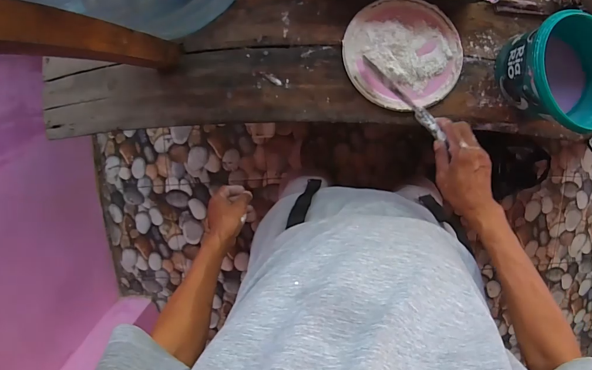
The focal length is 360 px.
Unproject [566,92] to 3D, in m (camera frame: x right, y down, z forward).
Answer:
(0.436, -0.169, 0.463)

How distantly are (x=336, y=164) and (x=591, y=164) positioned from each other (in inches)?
42.73

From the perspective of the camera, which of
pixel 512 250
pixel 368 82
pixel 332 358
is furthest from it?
pixel 368 82

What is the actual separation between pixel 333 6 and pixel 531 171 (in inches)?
34.70

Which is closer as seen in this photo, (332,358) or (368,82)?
(332,358)

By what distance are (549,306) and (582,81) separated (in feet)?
1.22

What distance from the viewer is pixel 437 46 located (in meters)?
0.49

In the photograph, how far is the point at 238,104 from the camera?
55.9 cm

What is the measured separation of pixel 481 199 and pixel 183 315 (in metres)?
0.39

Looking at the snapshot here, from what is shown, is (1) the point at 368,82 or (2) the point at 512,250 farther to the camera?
(1) the point at 368,82

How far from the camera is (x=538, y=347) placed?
12.07 inches

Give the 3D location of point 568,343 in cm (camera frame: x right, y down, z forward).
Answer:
(30.2, 17.5, 29.2)

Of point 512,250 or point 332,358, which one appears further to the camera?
point 512,250

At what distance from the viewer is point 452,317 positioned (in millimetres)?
262

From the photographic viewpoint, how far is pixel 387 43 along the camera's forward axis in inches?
19.55

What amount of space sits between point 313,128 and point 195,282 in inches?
34.92

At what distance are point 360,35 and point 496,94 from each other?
23.6 centimetres

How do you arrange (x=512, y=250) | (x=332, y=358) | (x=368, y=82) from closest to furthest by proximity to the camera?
(x=332, y=358) < (x=512, y=250) < (x=368, y=82)

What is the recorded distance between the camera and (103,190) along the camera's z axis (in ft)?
4.61

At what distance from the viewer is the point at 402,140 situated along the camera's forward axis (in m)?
1.19

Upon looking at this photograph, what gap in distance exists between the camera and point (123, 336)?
0.901 ft

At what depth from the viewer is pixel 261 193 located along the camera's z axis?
1356 millimetres

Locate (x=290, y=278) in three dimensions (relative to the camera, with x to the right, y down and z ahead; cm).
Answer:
(-0.5, 7.7, 29.2)
